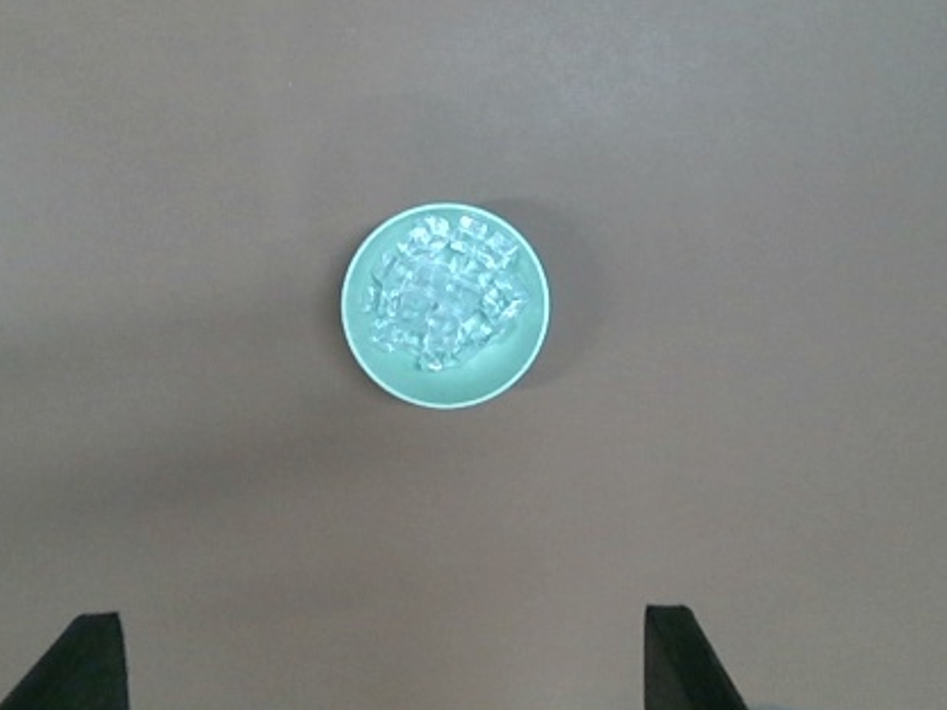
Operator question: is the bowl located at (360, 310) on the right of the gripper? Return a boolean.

false

